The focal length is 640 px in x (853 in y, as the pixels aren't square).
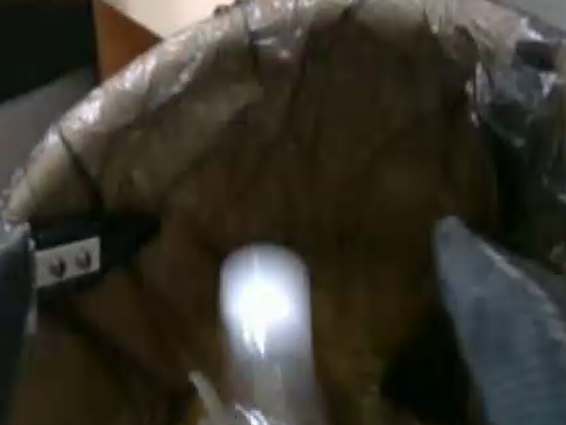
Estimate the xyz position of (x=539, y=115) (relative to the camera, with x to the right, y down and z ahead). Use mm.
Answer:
(75, -21, 203)

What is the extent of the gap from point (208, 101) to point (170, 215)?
40mm

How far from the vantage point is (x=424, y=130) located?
0.733 ft

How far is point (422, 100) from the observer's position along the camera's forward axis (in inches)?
8.53

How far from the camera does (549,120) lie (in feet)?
0.665

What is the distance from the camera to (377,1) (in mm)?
201

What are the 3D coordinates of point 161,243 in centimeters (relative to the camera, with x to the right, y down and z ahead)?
(-4.6, 0.9, 23.6)

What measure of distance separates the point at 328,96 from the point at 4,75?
75.2 cm

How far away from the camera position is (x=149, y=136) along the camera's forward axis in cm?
20.1

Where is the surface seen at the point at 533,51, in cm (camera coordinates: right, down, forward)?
(7.1, -3.4, 19.7)

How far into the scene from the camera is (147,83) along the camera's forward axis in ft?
0.637

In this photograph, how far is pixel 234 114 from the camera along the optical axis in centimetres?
21.3

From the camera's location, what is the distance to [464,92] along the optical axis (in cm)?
21.1

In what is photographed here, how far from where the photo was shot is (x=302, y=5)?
20.2 cm
